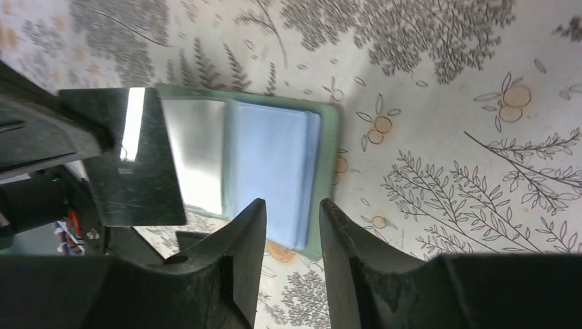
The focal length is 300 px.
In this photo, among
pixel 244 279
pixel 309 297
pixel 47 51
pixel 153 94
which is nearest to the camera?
pixel 244 279

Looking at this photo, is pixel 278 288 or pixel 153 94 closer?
pixel 153 94

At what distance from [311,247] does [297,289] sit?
0.143ft

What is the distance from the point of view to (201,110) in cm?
22.3

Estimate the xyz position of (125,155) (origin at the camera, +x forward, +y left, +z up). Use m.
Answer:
(0.165, 0.094, 0.007)

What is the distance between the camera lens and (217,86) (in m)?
0.22

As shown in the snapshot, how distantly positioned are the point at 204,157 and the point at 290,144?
0.264ft

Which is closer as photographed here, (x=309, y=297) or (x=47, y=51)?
(x=309, y=297)

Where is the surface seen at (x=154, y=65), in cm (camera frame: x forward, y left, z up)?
(25.4, 12.0, 8.8)

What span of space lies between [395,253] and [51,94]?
0.608ft

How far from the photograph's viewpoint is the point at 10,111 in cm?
14.5

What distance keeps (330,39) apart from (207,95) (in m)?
0.10

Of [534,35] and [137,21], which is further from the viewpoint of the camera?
[137,21]

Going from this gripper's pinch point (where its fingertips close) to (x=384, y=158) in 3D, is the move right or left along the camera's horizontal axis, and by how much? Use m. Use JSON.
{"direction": "right", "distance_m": 0.053}

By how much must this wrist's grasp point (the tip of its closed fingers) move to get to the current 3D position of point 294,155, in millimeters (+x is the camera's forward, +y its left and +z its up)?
(38, -1, 26)

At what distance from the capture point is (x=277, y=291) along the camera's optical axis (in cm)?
23.8

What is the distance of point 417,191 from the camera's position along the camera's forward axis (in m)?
0.16

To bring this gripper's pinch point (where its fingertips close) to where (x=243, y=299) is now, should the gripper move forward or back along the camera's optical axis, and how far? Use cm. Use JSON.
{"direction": "back", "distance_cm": 6.7}

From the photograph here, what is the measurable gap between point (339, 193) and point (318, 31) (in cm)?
9.8

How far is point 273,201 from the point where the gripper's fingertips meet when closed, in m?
0.06

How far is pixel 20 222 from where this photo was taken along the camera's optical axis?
343 millimetres

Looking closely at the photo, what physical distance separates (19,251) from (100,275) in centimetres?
77.8

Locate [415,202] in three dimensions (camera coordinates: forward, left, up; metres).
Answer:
(0.165, -0.068, -0.019)

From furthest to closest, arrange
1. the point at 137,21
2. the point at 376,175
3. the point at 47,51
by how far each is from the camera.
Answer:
the point at 47,51, the point at 137,21, the point at 376,175

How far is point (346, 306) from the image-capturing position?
0.07 metres

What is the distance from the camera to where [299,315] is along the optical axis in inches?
9.12

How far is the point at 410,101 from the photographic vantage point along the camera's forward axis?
0.509ft
